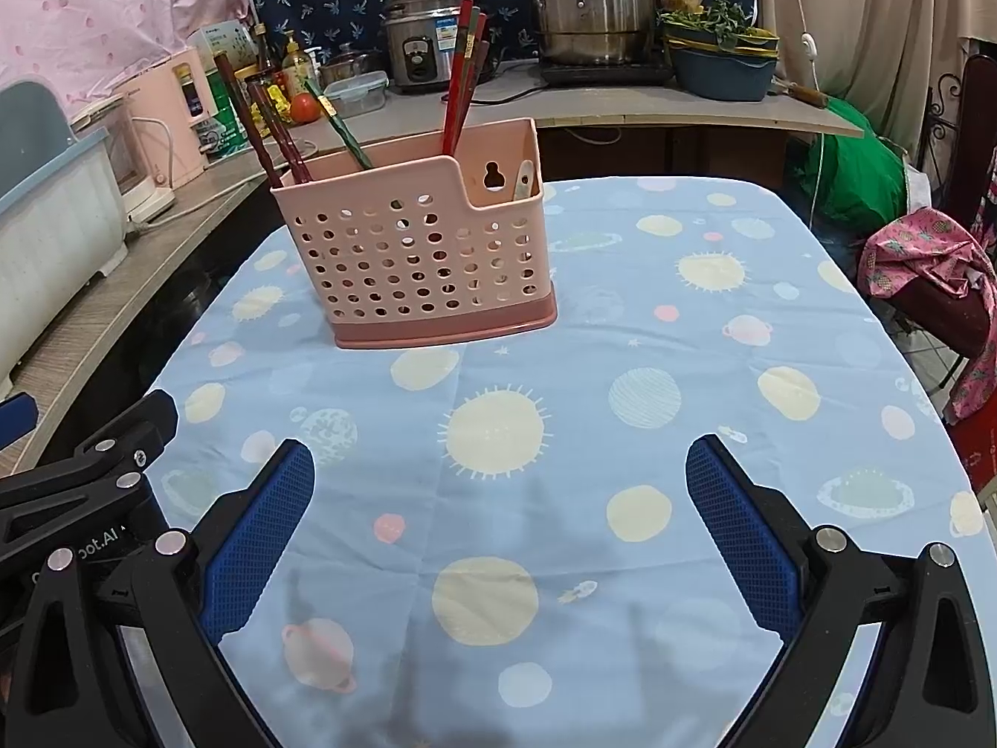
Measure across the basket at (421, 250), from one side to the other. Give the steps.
True size ≈ 16.0 cm
Edge pixels: (401, 138), (433, 343)
Size in pixels = √((433 - 401)² + (343 - 138)²) = 207 px
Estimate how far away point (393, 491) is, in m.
0.258
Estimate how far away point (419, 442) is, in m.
0.285
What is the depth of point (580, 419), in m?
0.279
